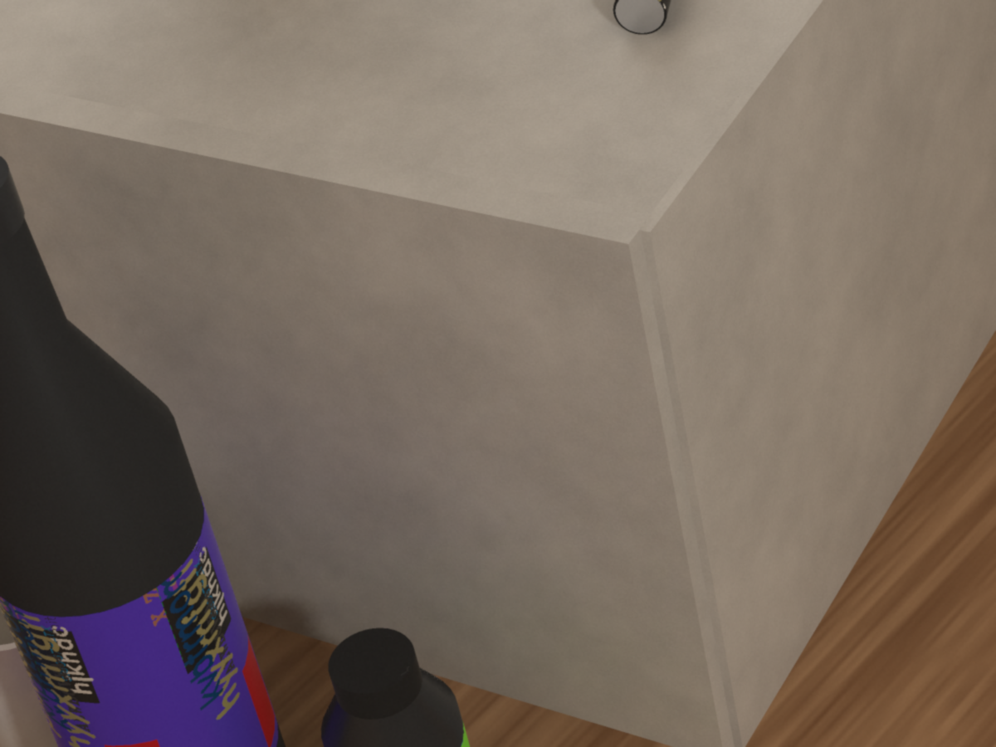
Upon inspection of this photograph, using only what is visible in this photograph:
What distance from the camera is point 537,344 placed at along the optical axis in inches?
35.98

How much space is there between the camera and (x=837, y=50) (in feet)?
3.154

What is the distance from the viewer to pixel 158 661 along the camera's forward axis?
935 millimetres

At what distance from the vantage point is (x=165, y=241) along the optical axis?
979mm

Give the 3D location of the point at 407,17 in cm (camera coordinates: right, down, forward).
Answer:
(-3.1, -12.5, 97.9)

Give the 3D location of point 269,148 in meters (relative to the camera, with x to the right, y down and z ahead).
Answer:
(-0.076, -0.075, 0.933)

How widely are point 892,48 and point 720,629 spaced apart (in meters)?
0.217

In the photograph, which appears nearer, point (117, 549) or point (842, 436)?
point (117, 549)

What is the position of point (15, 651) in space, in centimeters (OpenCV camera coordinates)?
(-17.3, 10.0, 100.5)

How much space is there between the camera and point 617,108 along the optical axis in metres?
0.916

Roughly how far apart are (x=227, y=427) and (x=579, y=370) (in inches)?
7.01

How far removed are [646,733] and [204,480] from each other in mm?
193

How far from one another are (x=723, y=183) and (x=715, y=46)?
0.056 metres

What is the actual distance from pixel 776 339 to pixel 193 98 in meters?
0.217

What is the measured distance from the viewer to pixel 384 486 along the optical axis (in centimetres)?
101.0

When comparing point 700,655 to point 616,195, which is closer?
point 616,195

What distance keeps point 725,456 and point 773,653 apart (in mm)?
108

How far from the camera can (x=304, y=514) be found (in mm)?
1047

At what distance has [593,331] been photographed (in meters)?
0.896

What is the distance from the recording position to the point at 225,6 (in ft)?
3.298

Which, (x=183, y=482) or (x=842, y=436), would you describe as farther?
(x=842, y=436)
